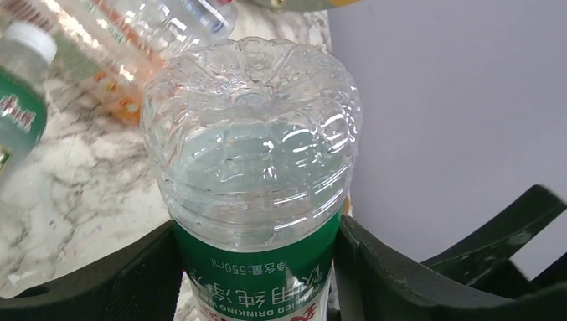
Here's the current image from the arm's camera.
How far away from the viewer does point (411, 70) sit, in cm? 72.7 centimetres
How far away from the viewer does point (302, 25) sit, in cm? 66.0 centimetres
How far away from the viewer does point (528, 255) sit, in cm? 65.6 centimetres
